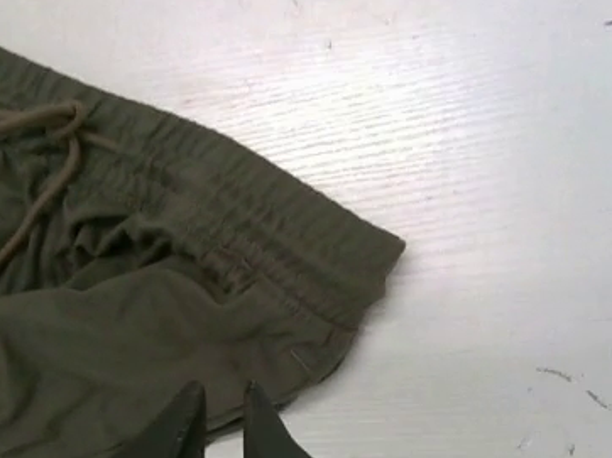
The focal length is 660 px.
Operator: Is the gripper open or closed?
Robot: The gripper is partly open, with a gap between its two dark tips.
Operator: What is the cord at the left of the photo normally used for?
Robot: Tightening the waistband
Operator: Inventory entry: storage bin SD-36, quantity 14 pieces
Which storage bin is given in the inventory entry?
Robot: The storage bin is SD-36.
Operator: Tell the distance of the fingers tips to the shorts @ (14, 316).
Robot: Approximately 0.204 meters
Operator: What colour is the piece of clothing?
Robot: The clothing is a dark olive green.
